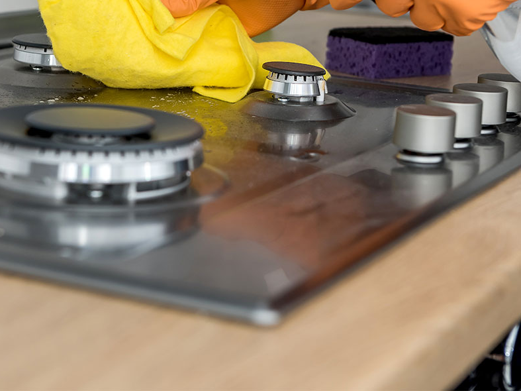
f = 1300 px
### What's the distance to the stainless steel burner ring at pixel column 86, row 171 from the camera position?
26.7 in

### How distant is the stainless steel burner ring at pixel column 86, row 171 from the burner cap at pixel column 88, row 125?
1.3 in

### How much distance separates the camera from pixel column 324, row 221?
27.2 in

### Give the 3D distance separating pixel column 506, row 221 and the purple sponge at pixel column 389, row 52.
15.8 in

